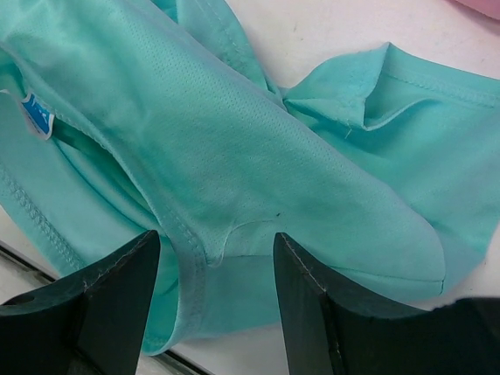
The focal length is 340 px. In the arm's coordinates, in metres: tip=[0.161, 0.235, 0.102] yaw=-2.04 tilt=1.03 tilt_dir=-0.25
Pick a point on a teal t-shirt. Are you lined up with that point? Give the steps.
Teal t-shirt: at (169, 134)
Where the gripper would land if lowered vertically: (225, 240)
Error right in the image ≈ -0.015 m
Error up in the image ≈ 0.045 m
Image right, in the arm's axes = (cos(yaw), sin(yaw)) = (cos(-2.04), sin(-2.04)) = (-0.452, -0.892)
Image up, in the arm's axes = (-sin(yaw), cos(yaw)) = (0.892, -0.452)
Move = error right * image right + error up * image up = -0.015 * (-0.452, -0.892) + 0.045 * (0.892, -0.452) = (0.047, -0.007) m
New position = tip + move = (0.161, 0.235) + (0.047, -0.007) = (0.208, 0.228) m
Distance to move = sqrt(0.047^2 + (-0.007)^2) = 0.048 m
Lined up (within 0.02 m)? 0.048 >= 0.02, so no
